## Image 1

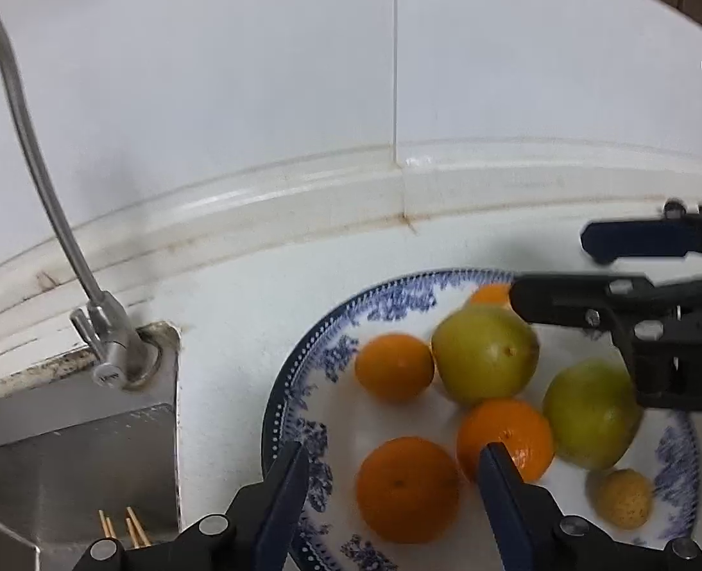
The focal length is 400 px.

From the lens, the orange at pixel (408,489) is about 121 mm away.
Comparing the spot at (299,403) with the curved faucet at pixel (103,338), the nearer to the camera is the spot at (299,403).
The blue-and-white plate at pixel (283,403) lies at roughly 176 mm from the camera.
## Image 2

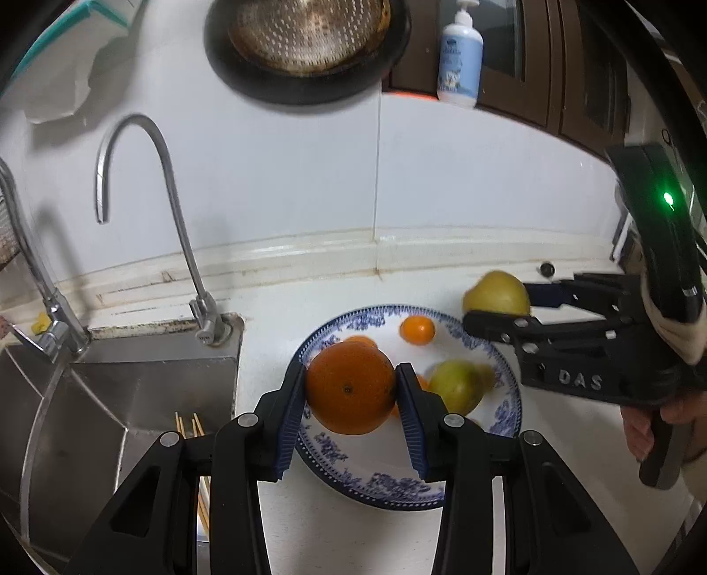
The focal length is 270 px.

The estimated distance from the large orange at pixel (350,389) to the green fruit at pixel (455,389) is 127 mm.
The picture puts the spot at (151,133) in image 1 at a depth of 241 mm.
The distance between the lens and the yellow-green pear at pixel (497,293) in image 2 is 153 mm.
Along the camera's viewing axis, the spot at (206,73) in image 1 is 228 mm out.
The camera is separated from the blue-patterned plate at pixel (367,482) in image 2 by 161 mm.
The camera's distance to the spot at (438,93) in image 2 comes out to 287 mm.
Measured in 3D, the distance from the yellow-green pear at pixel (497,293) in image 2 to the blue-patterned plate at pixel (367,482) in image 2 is 156 mm.
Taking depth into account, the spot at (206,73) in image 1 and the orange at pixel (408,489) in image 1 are 268 mm apart.
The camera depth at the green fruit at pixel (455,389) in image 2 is 190 mm.
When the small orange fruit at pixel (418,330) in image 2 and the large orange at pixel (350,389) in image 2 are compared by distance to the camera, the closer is the large orange.
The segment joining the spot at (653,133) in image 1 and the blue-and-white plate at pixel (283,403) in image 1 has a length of 473 mm.
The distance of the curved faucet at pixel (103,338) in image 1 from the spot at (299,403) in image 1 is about 132 mm.
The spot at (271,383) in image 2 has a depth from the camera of 242 mm.
